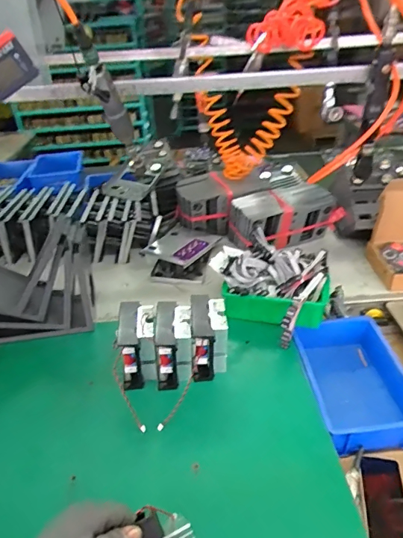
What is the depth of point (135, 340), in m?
0.83
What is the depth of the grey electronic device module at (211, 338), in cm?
88.7
